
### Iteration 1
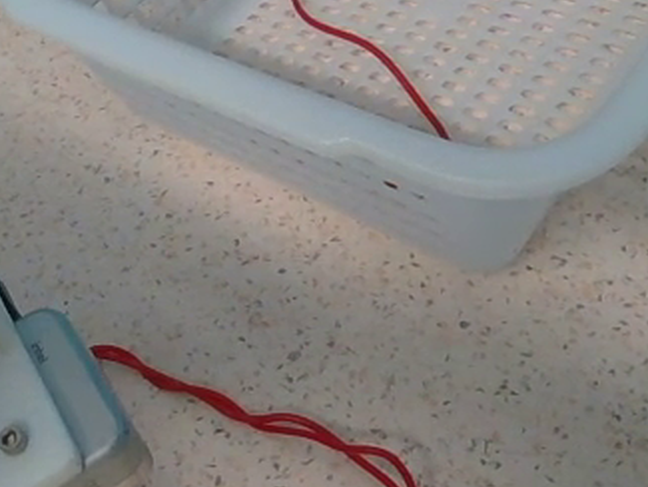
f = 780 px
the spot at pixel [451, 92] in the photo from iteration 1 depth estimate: 34.5 centimeters
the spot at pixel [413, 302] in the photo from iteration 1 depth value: 29.6 centimeters

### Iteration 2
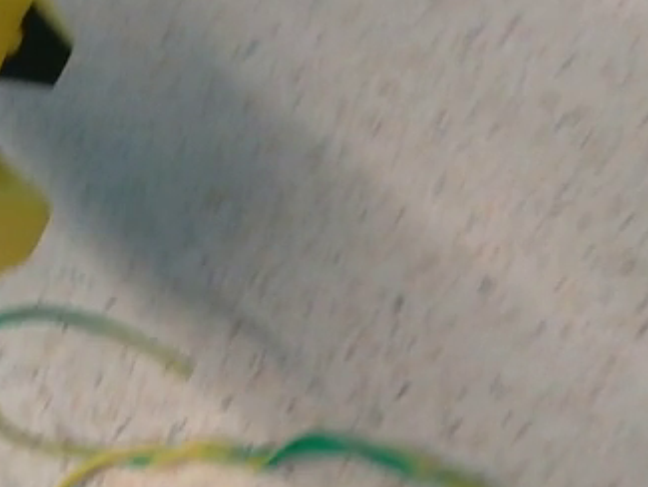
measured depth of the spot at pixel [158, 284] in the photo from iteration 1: 31.7 centimeters

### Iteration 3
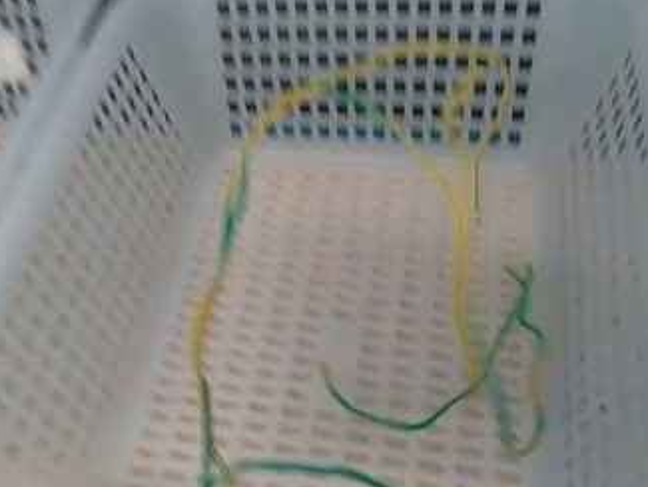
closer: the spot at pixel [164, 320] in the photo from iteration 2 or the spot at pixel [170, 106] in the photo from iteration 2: the spot at pixel [164, 320] in the photo from iteration 2
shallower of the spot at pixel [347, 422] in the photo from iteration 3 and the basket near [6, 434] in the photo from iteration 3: the basket near [6, 434] in the photo from iteration 3
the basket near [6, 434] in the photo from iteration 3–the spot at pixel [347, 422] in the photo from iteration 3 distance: 14.7 centimeters
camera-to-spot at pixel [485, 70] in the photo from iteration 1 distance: 34.9 centimeters
